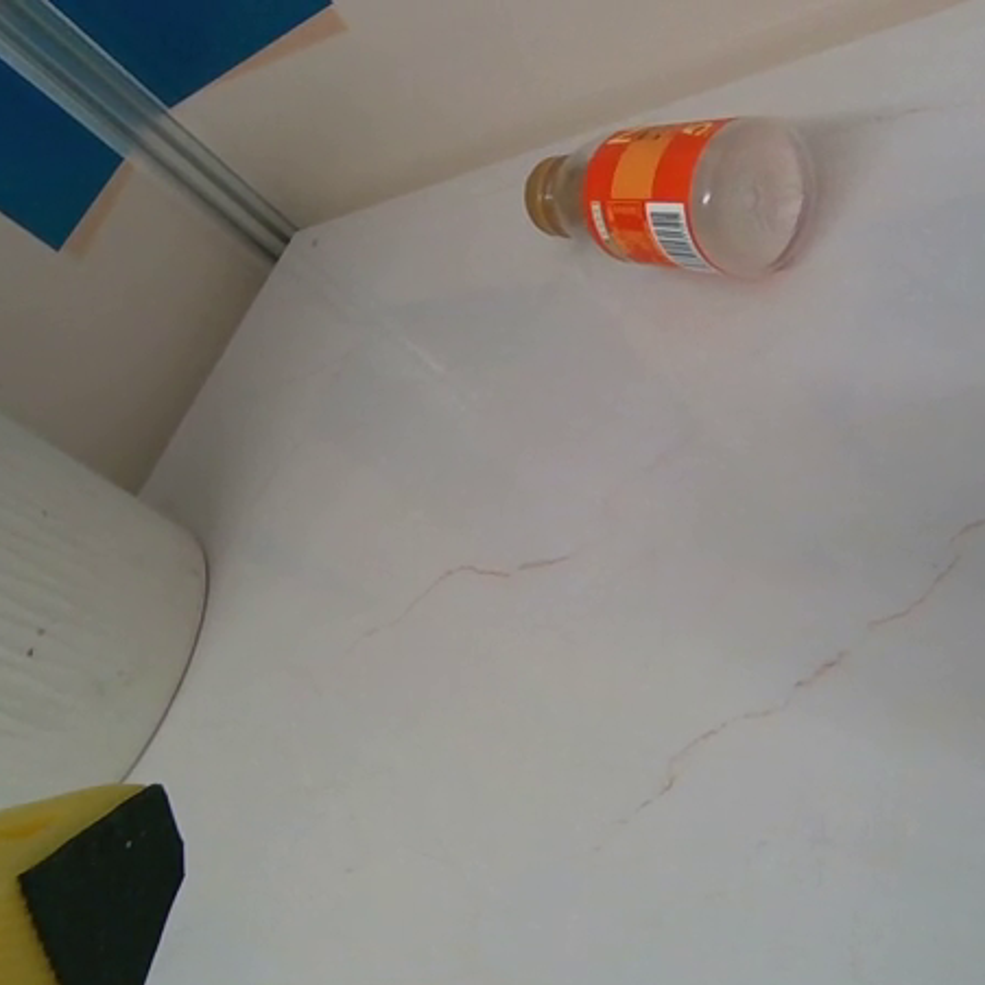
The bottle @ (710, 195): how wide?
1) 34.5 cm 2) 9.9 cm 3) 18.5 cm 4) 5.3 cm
4)
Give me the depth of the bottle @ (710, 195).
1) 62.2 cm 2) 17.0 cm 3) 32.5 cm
3)
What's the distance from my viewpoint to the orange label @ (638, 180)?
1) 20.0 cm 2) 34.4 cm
2)
